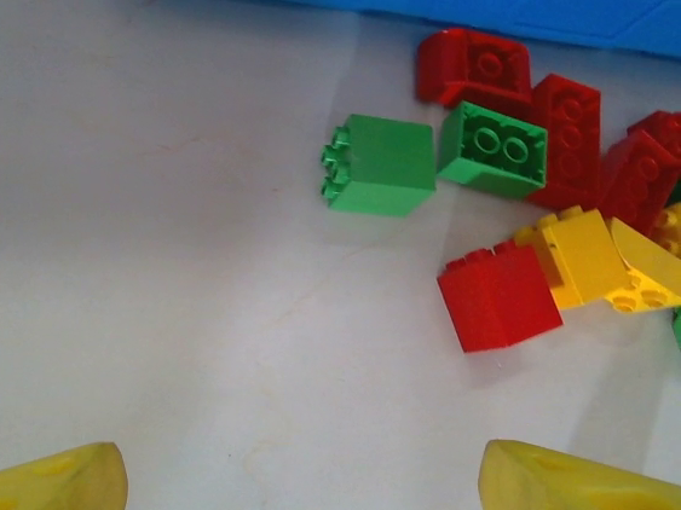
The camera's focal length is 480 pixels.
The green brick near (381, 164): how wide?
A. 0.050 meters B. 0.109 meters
A
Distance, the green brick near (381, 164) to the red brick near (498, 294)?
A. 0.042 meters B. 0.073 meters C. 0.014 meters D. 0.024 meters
B
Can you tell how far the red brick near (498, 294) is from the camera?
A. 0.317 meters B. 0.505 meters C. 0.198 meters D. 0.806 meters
C
